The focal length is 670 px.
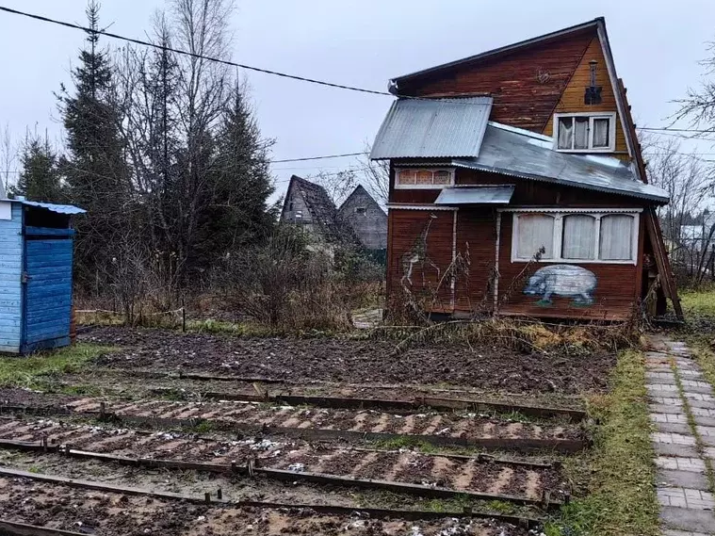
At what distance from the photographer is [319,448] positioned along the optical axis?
20.3 feet

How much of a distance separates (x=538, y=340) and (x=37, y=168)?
24.5m

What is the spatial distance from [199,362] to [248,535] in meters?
6.75

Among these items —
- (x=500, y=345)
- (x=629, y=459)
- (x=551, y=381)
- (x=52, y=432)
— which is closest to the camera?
(x=629, y=459)

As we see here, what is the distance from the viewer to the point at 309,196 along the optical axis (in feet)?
122

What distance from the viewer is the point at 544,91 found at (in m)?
16.4

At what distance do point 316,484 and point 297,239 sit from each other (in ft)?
58.7

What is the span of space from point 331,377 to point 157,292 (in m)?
7.92

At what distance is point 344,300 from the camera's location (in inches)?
584

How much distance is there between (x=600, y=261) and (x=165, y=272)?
1225 centimetres

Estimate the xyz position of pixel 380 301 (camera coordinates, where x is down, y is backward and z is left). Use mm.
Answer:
(1026, -20144, -689)

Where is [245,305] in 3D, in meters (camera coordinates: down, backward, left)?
(0.85, -15.20, 2.50)

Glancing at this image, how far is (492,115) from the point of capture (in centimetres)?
1682

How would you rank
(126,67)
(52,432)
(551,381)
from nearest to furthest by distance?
(52,432) → (551,381) → (126,67)

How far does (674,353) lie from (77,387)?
9.66m

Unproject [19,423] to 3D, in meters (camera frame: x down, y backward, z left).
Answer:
(1.62, -7.13, 3.50)

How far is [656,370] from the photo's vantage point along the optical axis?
1003 centimetres

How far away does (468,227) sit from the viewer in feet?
51.0

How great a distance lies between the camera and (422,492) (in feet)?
16.2

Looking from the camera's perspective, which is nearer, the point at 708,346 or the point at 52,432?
the point at 52,432

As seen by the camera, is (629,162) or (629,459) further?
(629,162)

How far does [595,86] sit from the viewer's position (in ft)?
52.6

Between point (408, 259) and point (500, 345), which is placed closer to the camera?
point (500, 345)
